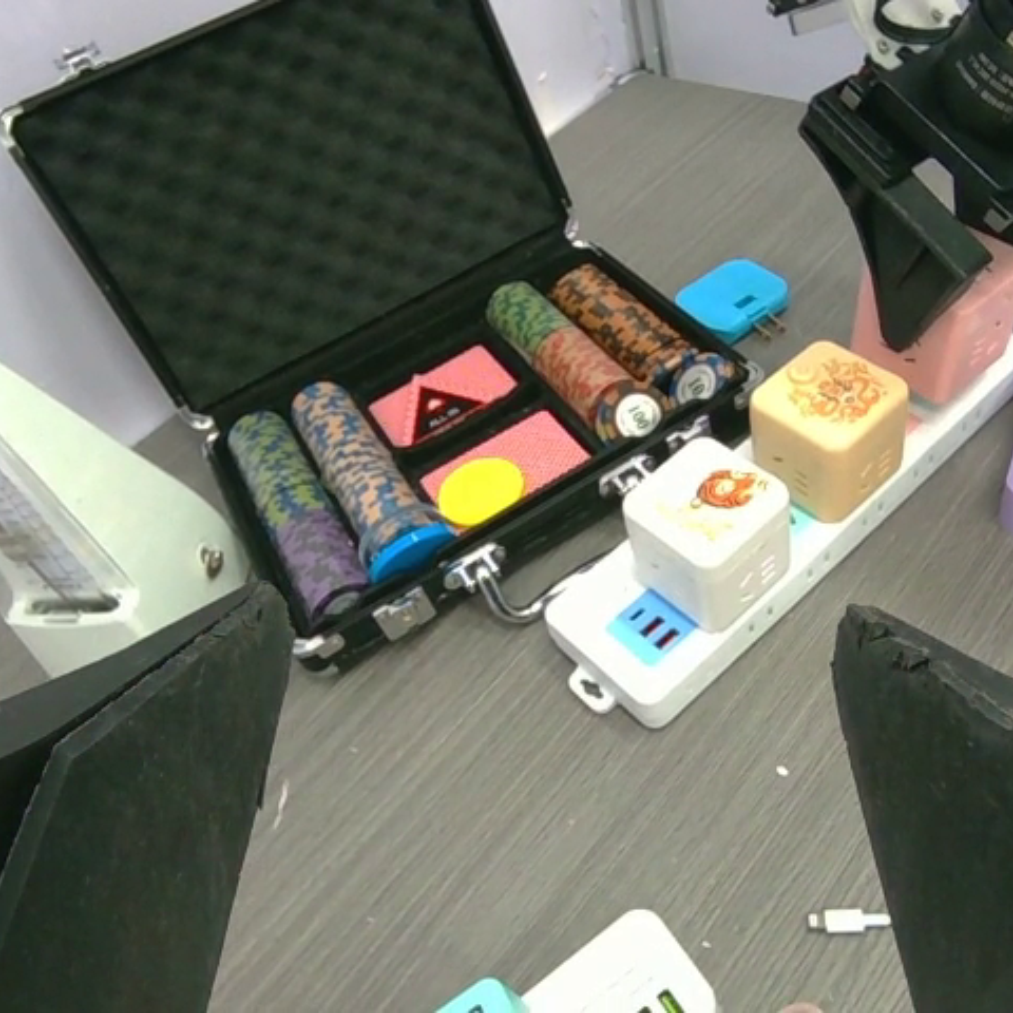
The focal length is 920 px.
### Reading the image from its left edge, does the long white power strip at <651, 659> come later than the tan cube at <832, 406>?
no

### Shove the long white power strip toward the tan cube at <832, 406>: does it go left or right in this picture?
right

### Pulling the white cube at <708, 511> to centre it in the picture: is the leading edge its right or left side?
left

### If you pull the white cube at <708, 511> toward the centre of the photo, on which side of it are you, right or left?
left

